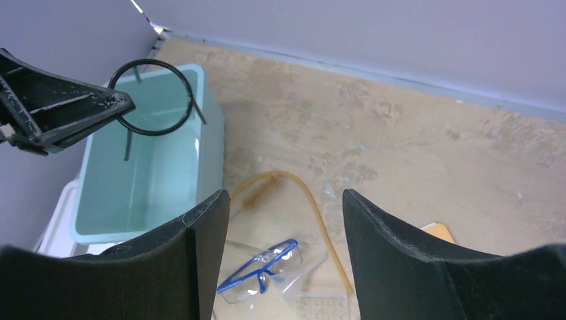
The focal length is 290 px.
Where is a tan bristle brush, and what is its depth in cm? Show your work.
Position in the image: (265, 188)
Edge pixels: (232, 219), (278, 176)
Apparent size = sqrt((278 - 232)^2 + (219 - 176)^2) = 63 px
Real size: about 11.8 cm
Distance = focal length * real size / apparent size = 290 * 11.8 / 63 = 54.3 cm
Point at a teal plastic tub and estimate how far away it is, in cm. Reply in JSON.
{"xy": [136, 193], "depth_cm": 56.4}
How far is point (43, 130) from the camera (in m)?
0.246
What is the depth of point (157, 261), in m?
0.068
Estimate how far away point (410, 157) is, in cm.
50.7
